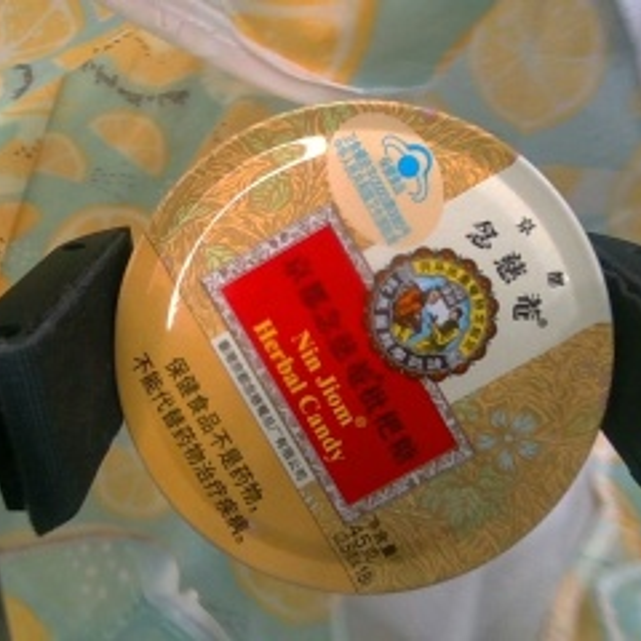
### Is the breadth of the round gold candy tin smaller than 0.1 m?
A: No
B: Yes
B

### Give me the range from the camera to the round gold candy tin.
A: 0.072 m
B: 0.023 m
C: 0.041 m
A

